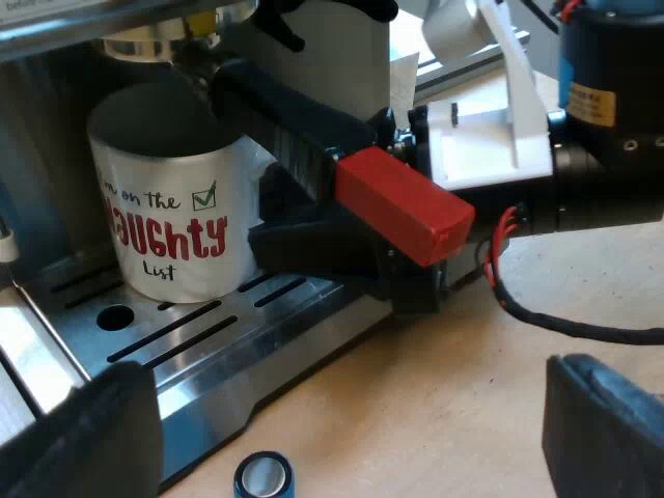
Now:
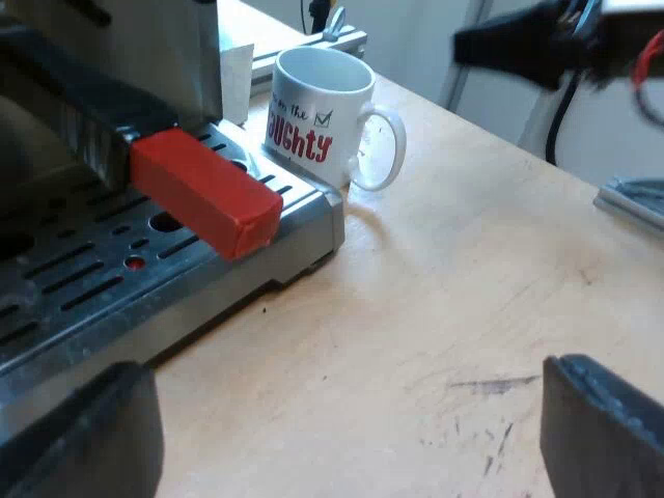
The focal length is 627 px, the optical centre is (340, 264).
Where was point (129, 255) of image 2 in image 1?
hidden
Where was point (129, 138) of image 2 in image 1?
[336, 157]
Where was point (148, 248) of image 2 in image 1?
hidden
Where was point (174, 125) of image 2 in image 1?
[373, 143]
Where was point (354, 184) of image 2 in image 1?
hidden
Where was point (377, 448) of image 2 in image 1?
hidden
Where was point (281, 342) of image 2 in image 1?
[447, 344]
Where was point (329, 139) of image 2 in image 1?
hidden
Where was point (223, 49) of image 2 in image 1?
[392, 60]
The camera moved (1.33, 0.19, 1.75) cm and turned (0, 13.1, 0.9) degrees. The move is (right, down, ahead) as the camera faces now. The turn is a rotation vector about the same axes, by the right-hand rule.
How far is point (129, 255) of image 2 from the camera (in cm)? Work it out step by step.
Match in image 1: hidden, so can't triangulate
Estimated depth ≈ 35.1 cm
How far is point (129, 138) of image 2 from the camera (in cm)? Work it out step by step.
Match in image 1: (336, 157)
Lens distortion: small
Without the rotation = (336, 157) rotated by (0, -13.1, -0.9) degrees = (188, 155)
Shift in x = 188 - 129 = 59 px
Pixels from centre = 188 - 340 = -152 px
Depth = (focal length * move right - pixels from centre * move ahead) / shift = (627 * 1.33 - (-152) * 1.75) / 59 = (833.91 - (-266)) / 59 = 1099.91 / 59 = 18.6 cm
